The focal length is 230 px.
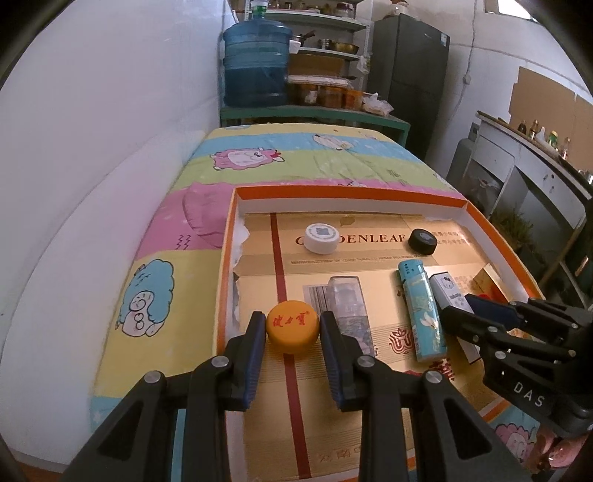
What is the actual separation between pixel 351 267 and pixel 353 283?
0.123 feet

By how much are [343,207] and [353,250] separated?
5.9cm

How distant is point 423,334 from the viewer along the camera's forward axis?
127mm

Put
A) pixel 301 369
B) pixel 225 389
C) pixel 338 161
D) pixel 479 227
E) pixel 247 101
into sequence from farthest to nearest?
pixel 247 101, pixel 338 161, pixel 479 227, pixel 301 369, pixel 225 389

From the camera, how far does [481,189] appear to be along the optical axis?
3.437 ft

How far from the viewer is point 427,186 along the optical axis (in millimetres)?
327

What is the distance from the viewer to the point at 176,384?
65 millimetres

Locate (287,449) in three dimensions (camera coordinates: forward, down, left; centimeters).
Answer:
(8.9, 10.1, 0.3)

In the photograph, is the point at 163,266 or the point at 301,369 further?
the point at 163,266

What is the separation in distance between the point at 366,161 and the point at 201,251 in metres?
0.32

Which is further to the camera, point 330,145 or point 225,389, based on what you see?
point 330,145

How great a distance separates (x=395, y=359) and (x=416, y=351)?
1.6 cm

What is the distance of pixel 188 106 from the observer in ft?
1.12

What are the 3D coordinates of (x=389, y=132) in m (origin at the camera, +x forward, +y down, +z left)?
(1.562, -1.054, -0.796)

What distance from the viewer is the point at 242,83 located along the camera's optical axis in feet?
2.18

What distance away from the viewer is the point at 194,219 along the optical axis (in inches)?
8.62

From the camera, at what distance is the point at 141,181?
0.20 m

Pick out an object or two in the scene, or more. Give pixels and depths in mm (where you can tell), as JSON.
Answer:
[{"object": "orange bottle cap", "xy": [292, 330], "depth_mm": 121}, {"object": "blue water jug", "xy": [255, 67]}, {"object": "dark fridge", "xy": [407, 74]}, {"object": "orange-rimmed tray", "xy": [493, 226]}, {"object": "cartoon-print cloth", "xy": [281, 156], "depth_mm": 350}]
